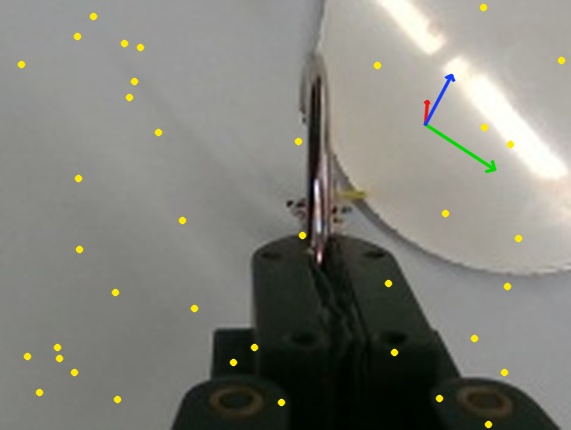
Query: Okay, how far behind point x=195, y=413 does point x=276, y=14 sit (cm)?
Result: 22.9 cm.
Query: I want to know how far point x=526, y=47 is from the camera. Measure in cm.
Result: 27.9 cm.
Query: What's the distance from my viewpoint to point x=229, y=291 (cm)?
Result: 30.3 cm.
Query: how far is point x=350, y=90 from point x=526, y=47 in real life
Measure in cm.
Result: 7.3 cm.
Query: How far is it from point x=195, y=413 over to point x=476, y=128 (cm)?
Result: 23.5 cm.
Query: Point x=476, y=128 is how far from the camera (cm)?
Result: 28.1 cm.
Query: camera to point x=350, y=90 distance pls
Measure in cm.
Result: 28.4 cm.
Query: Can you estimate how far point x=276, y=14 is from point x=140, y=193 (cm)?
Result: 10.0 cm.
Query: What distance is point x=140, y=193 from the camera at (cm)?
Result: 30.6 cm.
